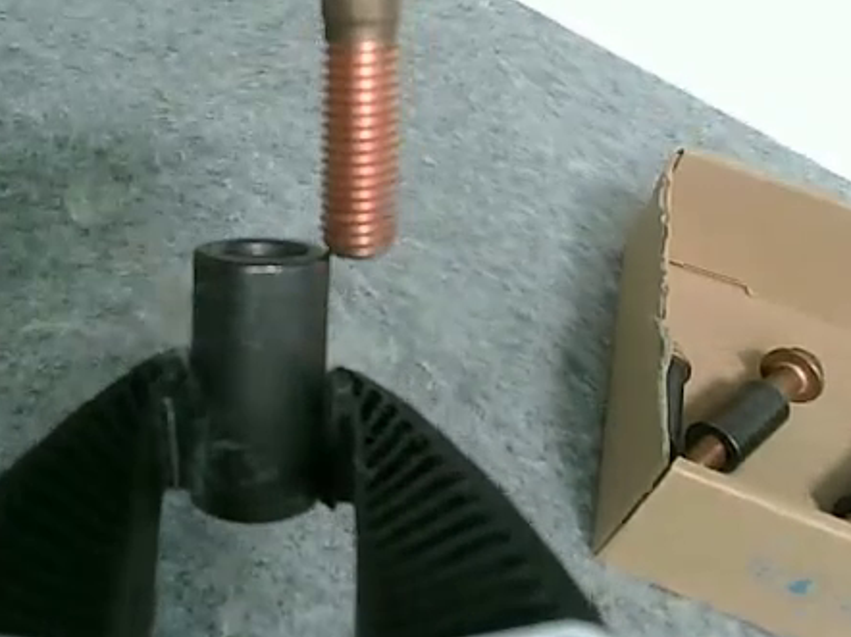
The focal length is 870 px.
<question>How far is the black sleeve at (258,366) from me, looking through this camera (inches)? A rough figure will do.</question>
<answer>Depth: 4 in.</answer>
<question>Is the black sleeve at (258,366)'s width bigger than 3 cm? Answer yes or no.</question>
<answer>No</answer>
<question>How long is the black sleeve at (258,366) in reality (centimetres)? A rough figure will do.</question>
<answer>I'd put the black sleeve at (258,366) at 4 cm.</answer>
